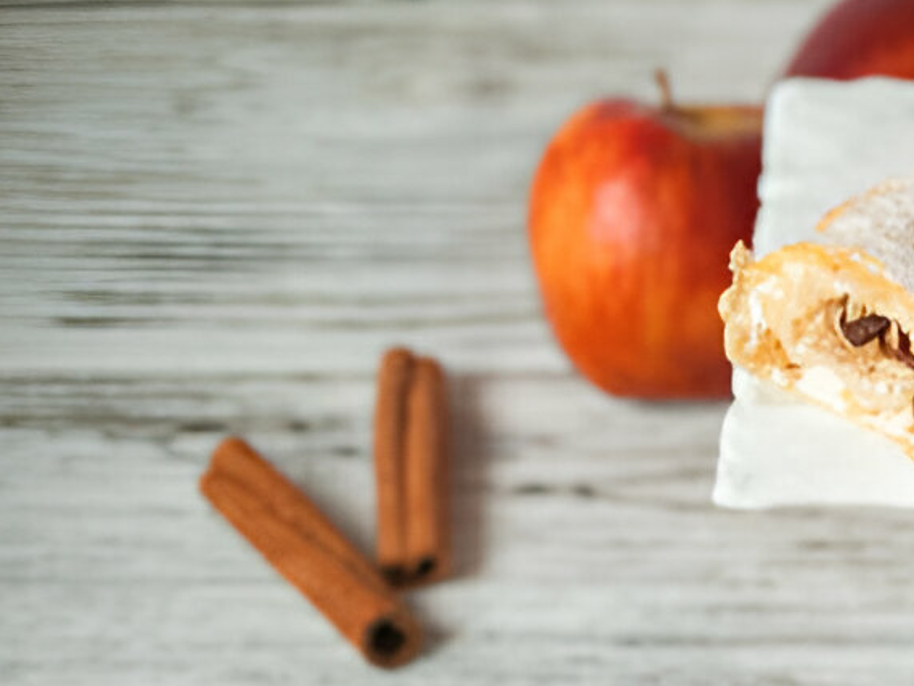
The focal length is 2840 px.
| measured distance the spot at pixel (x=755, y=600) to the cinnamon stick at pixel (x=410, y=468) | 9.0 centimetres |
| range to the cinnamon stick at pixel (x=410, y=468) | 67.3 centimetres |
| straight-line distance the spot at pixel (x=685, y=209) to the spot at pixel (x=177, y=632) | 15.9 centimetres |
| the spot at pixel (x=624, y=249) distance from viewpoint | 68.8 centimetres |
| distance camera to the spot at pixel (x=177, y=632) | 63.3 centimetres |
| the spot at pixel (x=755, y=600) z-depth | 65.5 centimetres |
